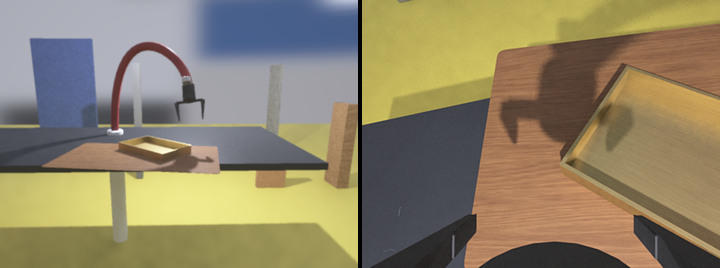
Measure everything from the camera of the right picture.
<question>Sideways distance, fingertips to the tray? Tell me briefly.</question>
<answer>Estimate: 0.16m to the right.</answer>
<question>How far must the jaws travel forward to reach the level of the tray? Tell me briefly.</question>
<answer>Approx. 0.13m.</answer>
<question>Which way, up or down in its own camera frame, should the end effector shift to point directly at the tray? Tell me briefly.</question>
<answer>Up.</answer>
